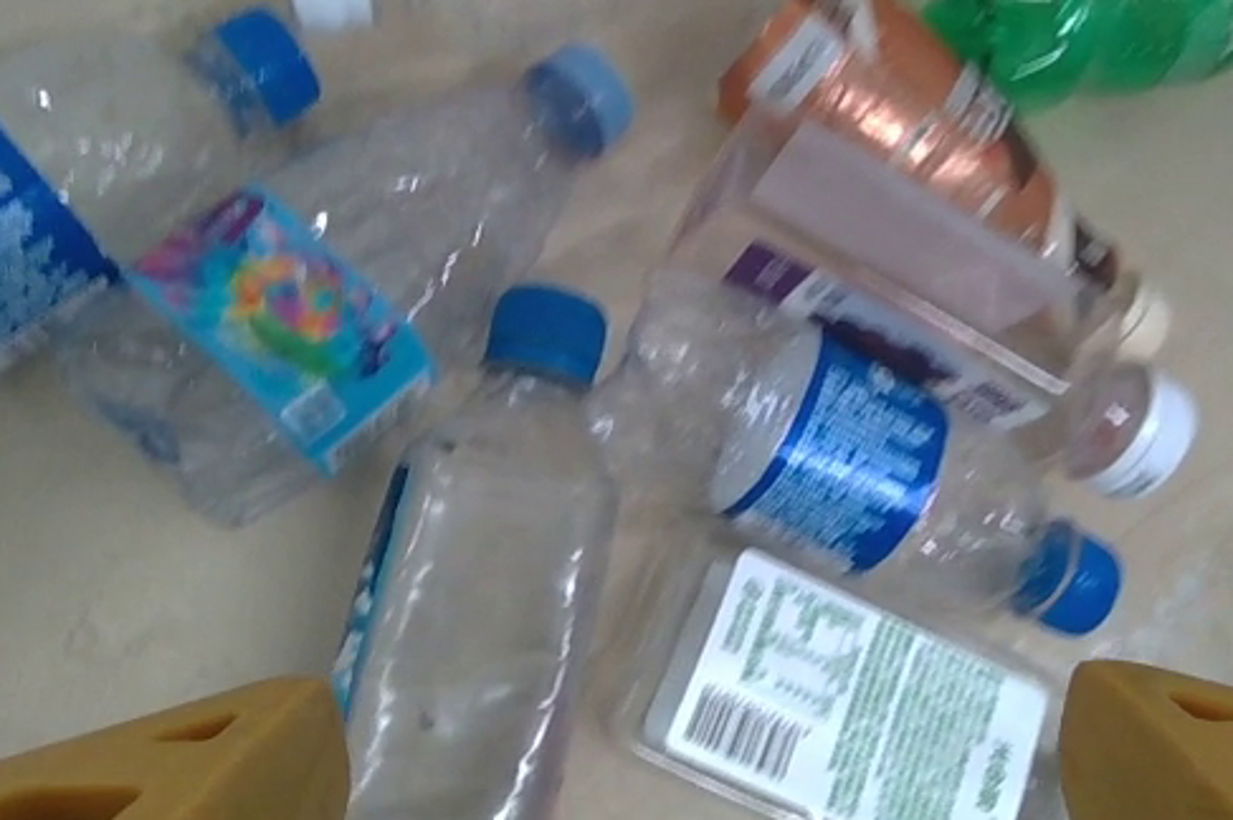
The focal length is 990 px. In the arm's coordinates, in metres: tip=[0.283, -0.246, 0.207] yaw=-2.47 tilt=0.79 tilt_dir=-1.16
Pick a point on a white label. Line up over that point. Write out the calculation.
White label: at (824, 704)
Going straight down, the gripper lands at: (536, 680)
Offset right in the picture ~ 0.072 m
Offset up in the picture ~ -0.005 m
Picture right, in the arm's axes = (cos(yaw), sin(yaw)) = (cos(-2.47), sin(-2.47)) = (-0.783, -0.622)
Picture up, in the arm's axes = (-sin(yaw), cos(yaw)) = (0.622, -0.783)
Move = offset right * picture right + offset up * picture up = 0.072 * (-0.783, -0.622) + (-0.005) * (0.622, -0.783) = (-0.059, -0.041) m
Goal = tip + move = (0.283, -0.246) + (-0.059, -0.041) = (0.224, -0.287) m
Distance to move = sqrt((-0.059)**2 + (-0.041)**2) = 0.072 m
Lined up already (within 0.02 m)? 0.072 >= 0.02, so no
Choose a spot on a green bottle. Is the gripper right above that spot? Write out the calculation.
Green bottle: at (1143, 1)
Going straight down, the gripper lands at: (536, 680)
Offset right in the picture ~ 0.183 m
Offset up in the picture ~ 0.209 m
Picture right, in the arm's axes = (cos(yaw), sin(yaw)) = (cos(-2.47), sin(-2.47)) = (-0.783, -0.622)
Picture up, in the arm's axes = (-sin(yaw), cos(yaw)) = (0.622, -0.783)
Move = offset right * picture right + offset up * picture up = 0.183 * (-0.783, -0.622) + 0.209 * (0.622, -0.783) = (-0.013, -0.277) m
Goal = tip + move = (0.283, -0.246) + (-0.013, -0.277) = (0.270, -0.523) m
Distance to move = sqrt((-0.013)**2 + (-0.277)**2) = 0.277 m
Lined up (within 0.02 m)? 0.277 >= 0.02, so no
